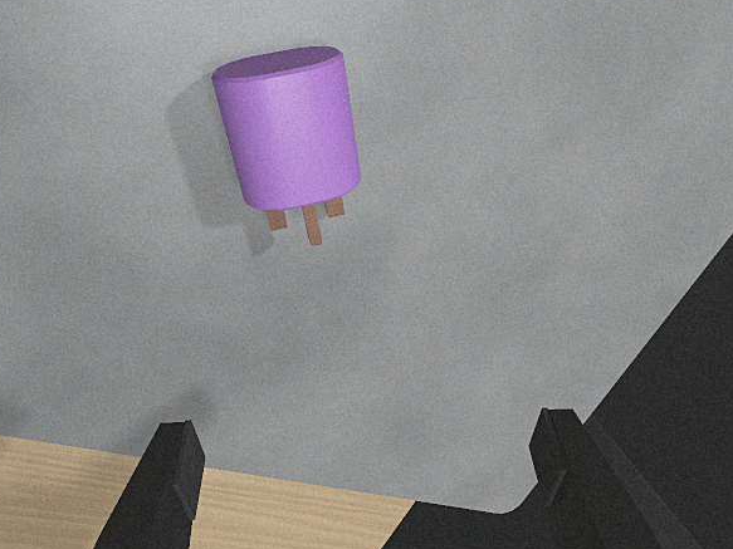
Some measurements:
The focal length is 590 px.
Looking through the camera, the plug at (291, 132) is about 17.9 cm away.
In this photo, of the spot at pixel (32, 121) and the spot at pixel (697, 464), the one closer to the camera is the spot at pixel (32, 121).
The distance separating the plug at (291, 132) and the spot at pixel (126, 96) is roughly 6.0 cm.
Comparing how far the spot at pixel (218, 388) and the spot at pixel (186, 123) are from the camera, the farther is the spot at pixel (218, 388).
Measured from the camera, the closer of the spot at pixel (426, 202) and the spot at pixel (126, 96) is the spot at pixel (126, 96).
